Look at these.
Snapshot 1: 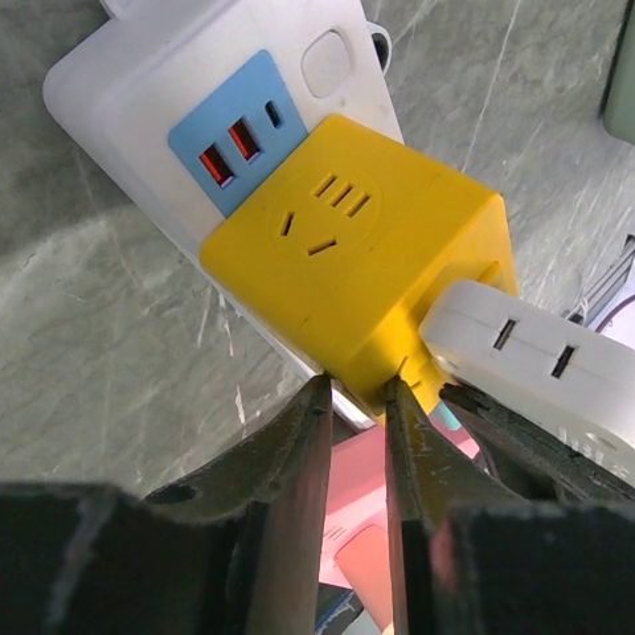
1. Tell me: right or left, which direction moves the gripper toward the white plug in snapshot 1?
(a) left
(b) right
b
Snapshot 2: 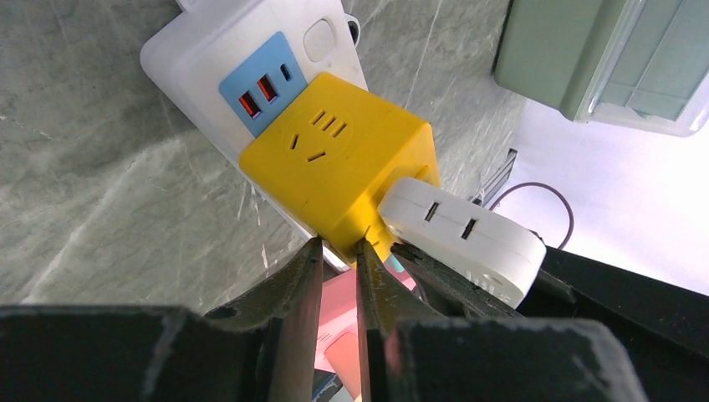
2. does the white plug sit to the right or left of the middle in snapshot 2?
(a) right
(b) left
a
